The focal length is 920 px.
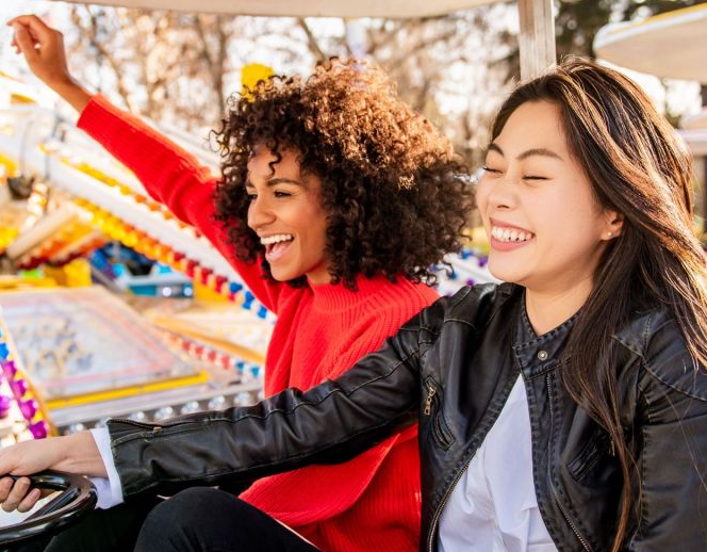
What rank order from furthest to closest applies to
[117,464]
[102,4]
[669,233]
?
[102,4] > [117,464] > [669,233]

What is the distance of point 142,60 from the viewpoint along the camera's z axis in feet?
46.8

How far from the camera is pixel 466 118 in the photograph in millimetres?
17477

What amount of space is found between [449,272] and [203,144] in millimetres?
2234

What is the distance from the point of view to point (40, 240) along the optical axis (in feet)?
18.1

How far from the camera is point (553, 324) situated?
1505 mm

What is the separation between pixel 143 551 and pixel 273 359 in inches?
28.2

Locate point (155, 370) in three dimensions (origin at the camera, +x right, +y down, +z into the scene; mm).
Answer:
(-945, 450, 4363)

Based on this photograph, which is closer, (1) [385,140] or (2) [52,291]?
(1) [385,140]

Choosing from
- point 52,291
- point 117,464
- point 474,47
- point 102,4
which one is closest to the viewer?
point 117,464

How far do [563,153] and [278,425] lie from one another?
2.40ft

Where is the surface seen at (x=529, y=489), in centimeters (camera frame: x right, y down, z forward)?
(27, 32, 141)

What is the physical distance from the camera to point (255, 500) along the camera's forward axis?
195 centimetres

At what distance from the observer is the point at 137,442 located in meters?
1.72

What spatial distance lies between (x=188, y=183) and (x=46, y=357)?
1.84m

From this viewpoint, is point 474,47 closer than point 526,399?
No

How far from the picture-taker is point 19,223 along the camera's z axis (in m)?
5.23

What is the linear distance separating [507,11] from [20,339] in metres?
13.0

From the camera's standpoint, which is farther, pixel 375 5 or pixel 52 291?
pixel 52 291

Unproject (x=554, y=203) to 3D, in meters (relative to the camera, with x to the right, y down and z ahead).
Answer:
(0.31, -0.11, 1.42)

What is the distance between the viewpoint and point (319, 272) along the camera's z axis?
2.15m

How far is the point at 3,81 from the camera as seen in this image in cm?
550

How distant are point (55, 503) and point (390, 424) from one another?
0.62m
